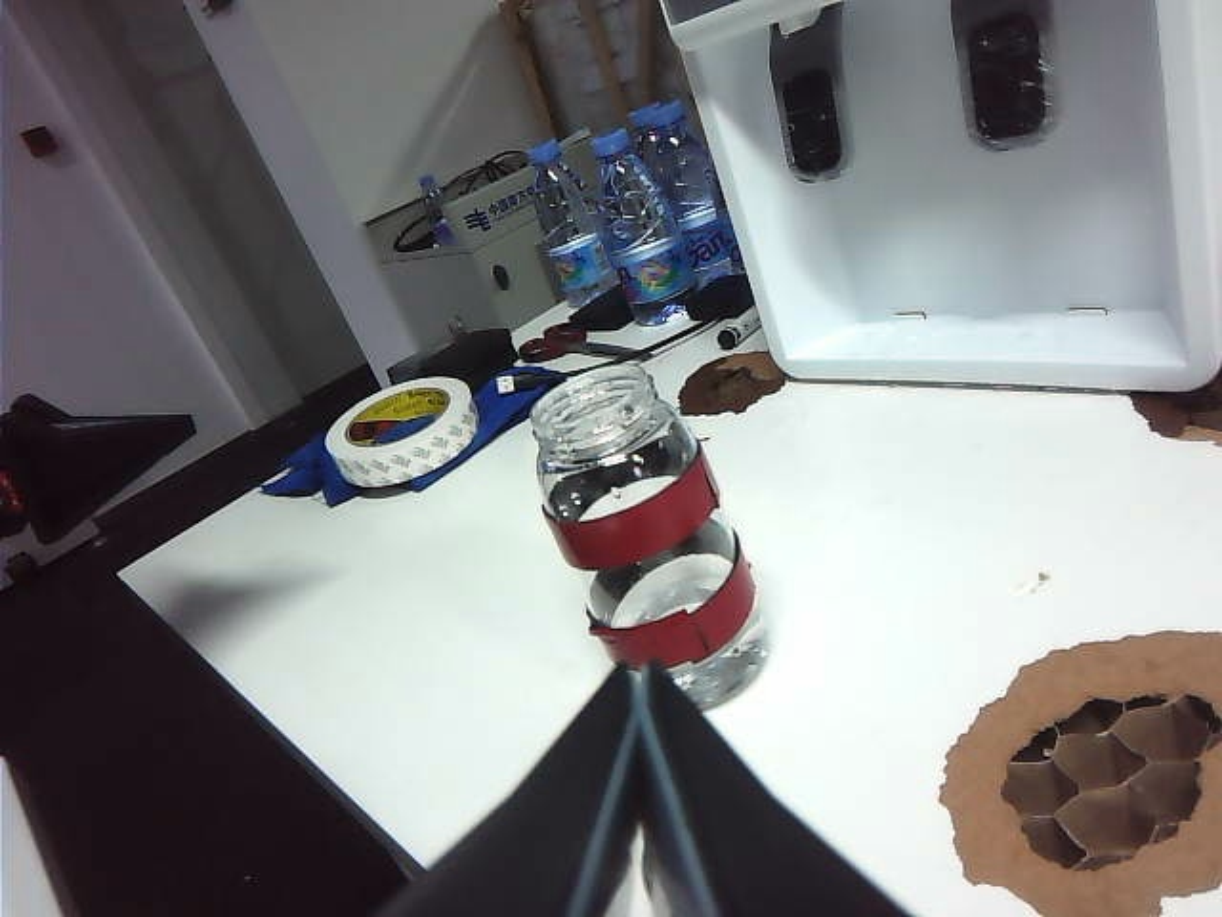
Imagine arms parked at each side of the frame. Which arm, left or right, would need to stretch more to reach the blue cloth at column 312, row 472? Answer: right
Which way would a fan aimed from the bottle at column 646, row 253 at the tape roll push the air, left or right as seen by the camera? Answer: left
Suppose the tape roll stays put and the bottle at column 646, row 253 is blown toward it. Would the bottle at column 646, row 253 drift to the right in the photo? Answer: no
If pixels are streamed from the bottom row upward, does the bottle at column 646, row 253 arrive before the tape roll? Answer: no
